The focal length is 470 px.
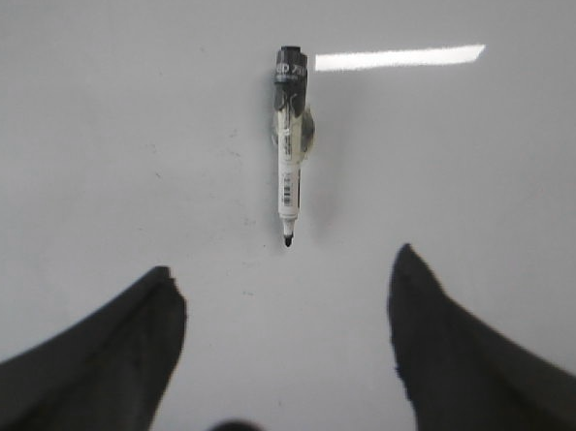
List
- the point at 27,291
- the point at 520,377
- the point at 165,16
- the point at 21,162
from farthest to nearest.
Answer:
the point at 27,291
the point at 21,162
the point at 165,16
the point at 520,377

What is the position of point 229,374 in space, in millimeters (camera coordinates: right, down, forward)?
(-46, 125, 382)

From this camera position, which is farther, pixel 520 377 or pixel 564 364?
pixel 564 364

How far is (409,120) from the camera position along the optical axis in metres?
0.330

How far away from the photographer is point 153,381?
4.01 inches

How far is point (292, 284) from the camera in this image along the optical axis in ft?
1.188

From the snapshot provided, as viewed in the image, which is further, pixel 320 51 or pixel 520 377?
pixel 320 51

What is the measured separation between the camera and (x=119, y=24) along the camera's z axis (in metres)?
0.310

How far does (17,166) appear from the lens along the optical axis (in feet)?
1.095

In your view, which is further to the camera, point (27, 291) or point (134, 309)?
point (27, 291)

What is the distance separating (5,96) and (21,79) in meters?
0.016

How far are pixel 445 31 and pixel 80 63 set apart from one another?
24.5 centimetres

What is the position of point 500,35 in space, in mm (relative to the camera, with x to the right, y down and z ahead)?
(143, -121, 316)

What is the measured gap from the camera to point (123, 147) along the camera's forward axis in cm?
33.2

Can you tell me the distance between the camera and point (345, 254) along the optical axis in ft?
1.170

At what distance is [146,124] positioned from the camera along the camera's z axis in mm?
328

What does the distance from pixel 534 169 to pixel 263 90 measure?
0.201m

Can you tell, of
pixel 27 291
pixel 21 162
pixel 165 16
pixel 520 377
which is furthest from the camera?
pixel 27 291

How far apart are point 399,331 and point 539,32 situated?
0.942 ft

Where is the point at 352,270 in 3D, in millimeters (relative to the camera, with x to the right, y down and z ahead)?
(49, 41, 360)

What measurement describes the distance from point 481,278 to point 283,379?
172mm

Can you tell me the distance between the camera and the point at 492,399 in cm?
7.8

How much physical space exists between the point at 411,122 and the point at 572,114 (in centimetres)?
11.2
